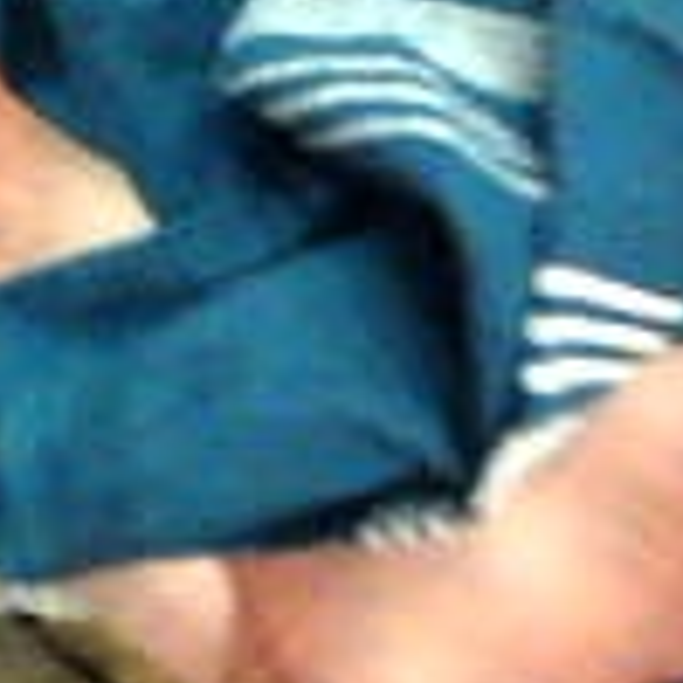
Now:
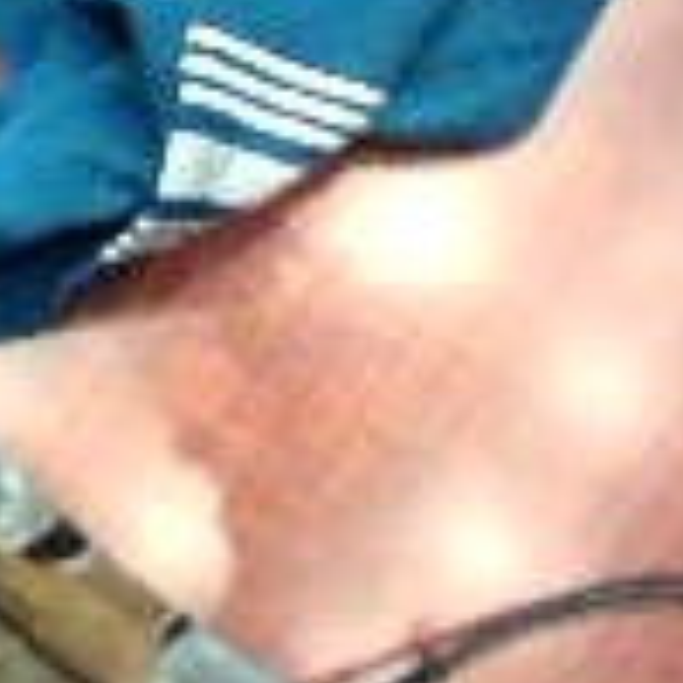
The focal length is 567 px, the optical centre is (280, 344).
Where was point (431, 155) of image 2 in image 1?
out of view
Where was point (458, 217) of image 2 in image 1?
out of view
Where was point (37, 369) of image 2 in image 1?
[228, 592]
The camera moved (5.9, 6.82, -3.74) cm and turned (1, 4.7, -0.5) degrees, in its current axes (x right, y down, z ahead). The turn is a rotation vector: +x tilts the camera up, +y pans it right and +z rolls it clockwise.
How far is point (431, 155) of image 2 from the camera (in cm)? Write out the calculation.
Same point in image 1: out of view, so can't triangulate
Estimated depth ~ 17.7 cm
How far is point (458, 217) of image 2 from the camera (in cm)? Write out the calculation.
Same point in image 1: out of view, so can't triangulate
Estimated depth ~ 17.5 cm
